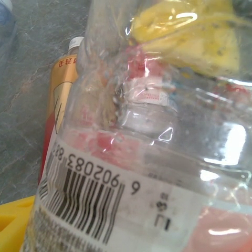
Query: Please tell me the depth of the spot at pixel x=51, y=121 as seen from the camera.
A: 80 millimeters
B: 169 millimeters
Result: B: 169 millimeters
Query: Give me the depth of the spot at pixel x=36, y=62.
A: 253 millimeters
B: 129 millimeters
C: 495 millimeters
D: 968 millimeters
Result: A: 253 millimeters
Query: I'd like the distance from the camera to the spot at pixel x=77, y=14.
A: 154 millimeters
B: 308 millimeters
Result: B: 308 millimeters
Query: Where along the depth axis is the spot at pixel x=31, y=178, counting from the camera?
A: 197 millimeters
B: 497 millimeters
C: 788 millimeters
D: 313 millimeters
Result: A: 197 millimeters
Query: Tell me how far into the scene the spot at pixel x=70, y=28 sits, measured from the camera.
A: 294 millimeters
B: 123 millimeters
C: 190 millimeters
Result: A: 294 millimeters
Query: Where along the depth axis is the spot at pixel x=0, y=132, counting from the camera?
A: 206 millimeters
B: 122 millimeters
Result: A: 206 millimeters
Query: From where this photo was taken, how far away is the spot at pixel x=66, y=101?
A: 956 millimeters
B: 174 millimeters
C: 542 millimeters
D: 307 millimeters
Result: B: 174 millimeters
Query: Estimate the real-world distance between the spot at pixel x=0, y=132 and the spot at pixel x=31, y=178.
A: 35 millimeters
B: 58 millimeters
Result: B: 58 millimeters
